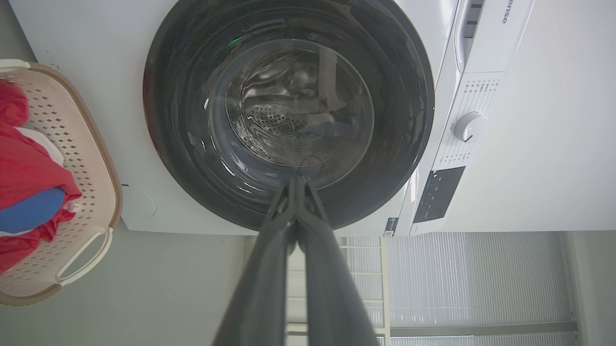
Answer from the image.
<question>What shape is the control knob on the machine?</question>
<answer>Round</answer>
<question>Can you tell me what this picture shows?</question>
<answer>A gripper points toward the closed door of a white front-loading washing machine, with a basket of red and blue laundry beside it, in a view turned on its side.</answer>
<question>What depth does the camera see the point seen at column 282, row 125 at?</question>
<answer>Around 494 mm.</answer>
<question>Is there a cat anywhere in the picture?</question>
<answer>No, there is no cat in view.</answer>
